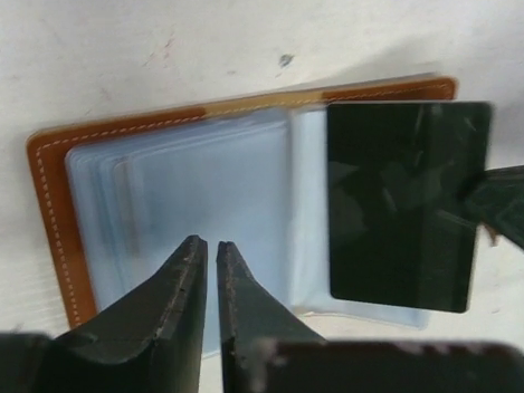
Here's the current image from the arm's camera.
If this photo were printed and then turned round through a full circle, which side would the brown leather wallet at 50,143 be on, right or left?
left
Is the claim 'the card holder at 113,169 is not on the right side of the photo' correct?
yes
